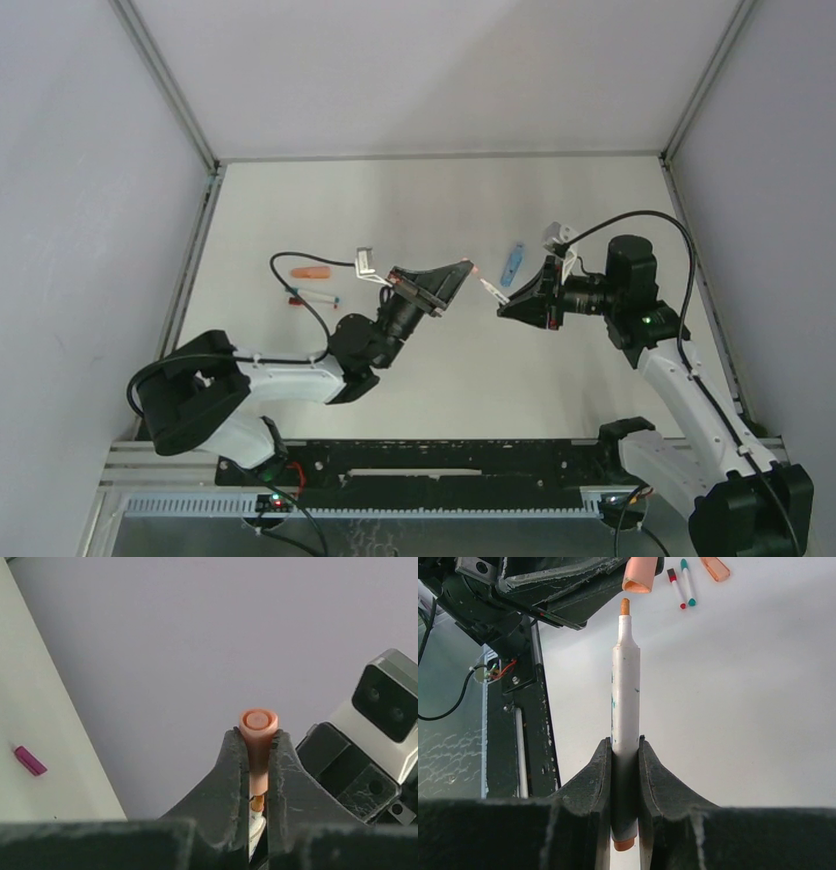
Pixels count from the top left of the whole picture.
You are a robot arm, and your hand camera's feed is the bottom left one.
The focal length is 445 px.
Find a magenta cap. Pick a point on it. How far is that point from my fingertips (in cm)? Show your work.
Where the fingertips would meet: at (262, 743), depth ~ 14.9 cm
Magenta cap: at (29, 760), depth ~ 49.8 cm
Forward = object depth - fingertip depth = 49.8 - 14.9 = 34.9 cm
Right of the fingertips ~ -26.6 cm
Down from the fingertips ~ 6.3 cm
Distance = sqrt(forward**2 + right**2 + down**2) = sqrt(34.9**2 + (-26.6)**2 + 6.3**2) = 44.3 cm
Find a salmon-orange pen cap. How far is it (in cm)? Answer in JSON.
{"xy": [260, 721], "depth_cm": 13.5}
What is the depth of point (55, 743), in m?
0.58
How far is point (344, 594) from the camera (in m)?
0.73
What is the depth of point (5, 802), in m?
0.44
